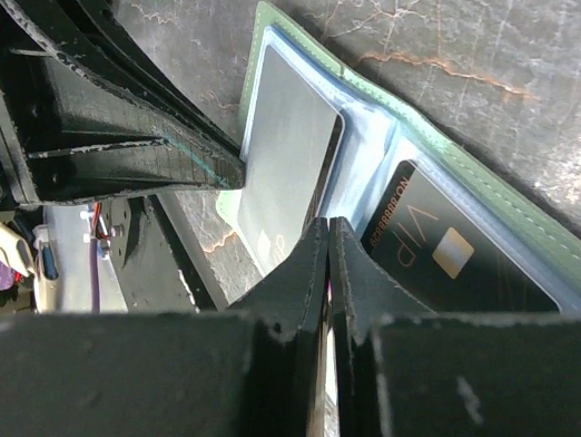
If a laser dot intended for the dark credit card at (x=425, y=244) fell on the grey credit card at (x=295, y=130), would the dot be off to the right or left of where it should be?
Left.

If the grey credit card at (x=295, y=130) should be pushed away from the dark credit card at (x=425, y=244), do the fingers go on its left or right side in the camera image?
Right.

